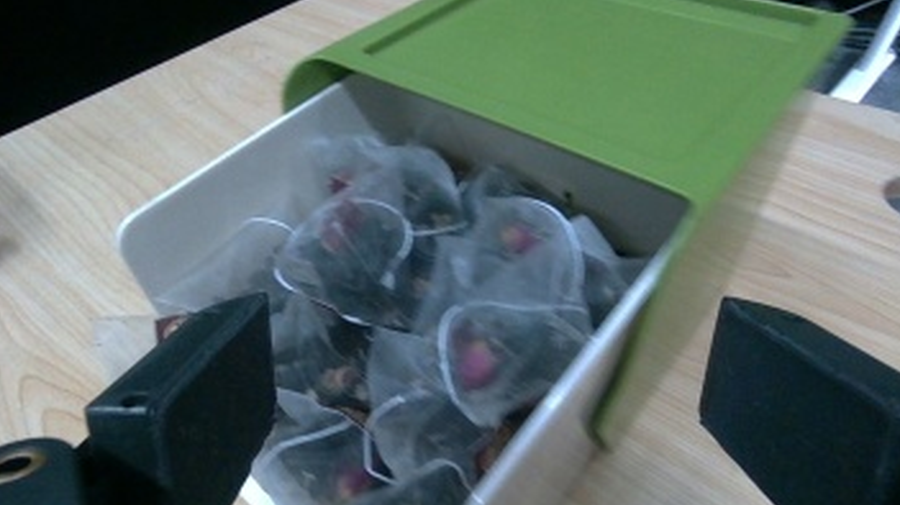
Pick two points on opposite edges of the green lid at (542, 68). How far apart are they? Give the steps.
True size ~ 13.8 cm
Endpoints: (355, 35), (779, 112)
Size in pixels = sqrt((779 - 355)**2 + (112 - 35)**2) = 431 px
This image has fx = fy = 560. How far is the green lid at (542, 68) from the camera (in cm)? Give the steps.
Distance = focal length * true size / size in pixels = 560 * 13.8 / 431 = 17.9 cm
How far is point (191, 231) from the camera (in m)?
0.180
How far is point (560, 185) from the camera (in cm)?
20.4
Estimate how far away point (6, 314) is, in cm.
30.0
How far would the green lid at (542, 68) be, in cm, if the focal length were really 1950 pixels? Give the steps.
Distance = focal length * true size / size in pixels = 1950 * 13.8 / 431 = 62.4 cm
